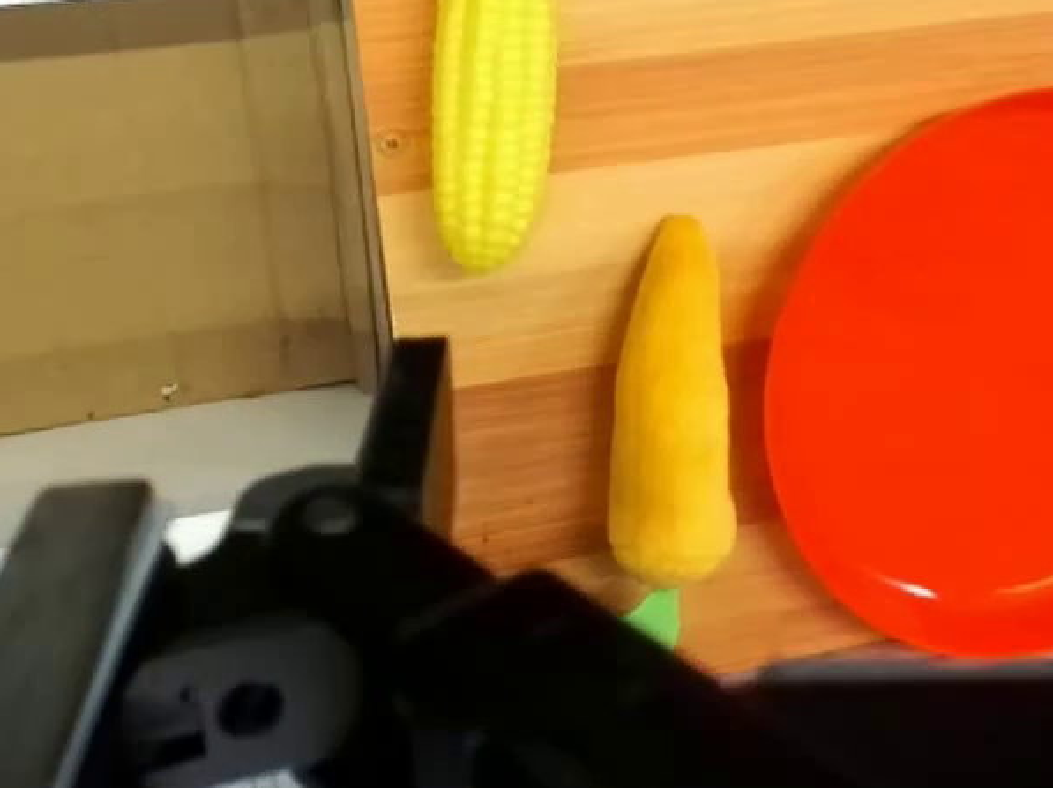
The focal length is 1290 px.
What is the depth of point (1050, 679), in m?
0.096
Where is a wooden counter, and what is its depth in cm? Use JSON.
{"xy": [808, 14], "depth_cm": 38.1}
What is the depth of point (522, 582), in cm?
9.6
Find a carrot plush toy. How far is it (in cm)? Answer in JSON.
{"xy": [671, 404], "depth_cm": 36.7}
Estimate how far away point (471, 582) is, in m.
0.098
